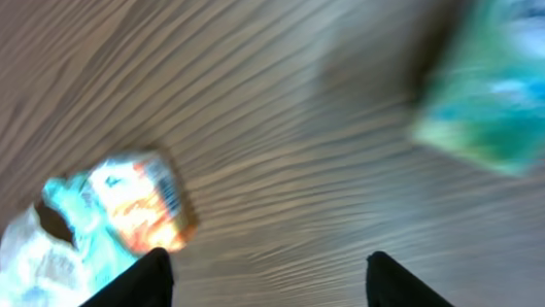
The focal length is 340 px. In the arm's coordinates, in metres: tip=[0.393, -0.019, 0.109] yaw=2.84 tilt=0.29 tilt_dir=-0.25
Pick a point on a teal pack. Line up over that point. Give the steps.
Teal pack: pixel (521, 73)
Spot straight below the gripper: (334, 122)
Error right in the image ≈ 0.074 m
Error up in the image ≈ 0.042 m
Image right, in the arm's axes = (cos(yaw), sin(yaw)) = (cos(2.84), sin(2.84)) = (-0.955, 0.297)
Image up, in the arm's axes = (-sin(yaw), cos(yaw)) = (-0.297, -0.955)
Move = error right × image right + error up × image up = 0.074 × (-0.955, 0.297) + 0.042 × (-0.297, -0.955) = (-0.083, -0.018) m
Target = tip + move = (0.393, -0.019) + (-0.083, -0.018) = (0.310, -0.037) m
Length of the move = √((-0.083)² + (-0.018)²) = 0.085 m
Lined up to begin with (within 0.02 m)? 0.085 ≥ 0.02, so no
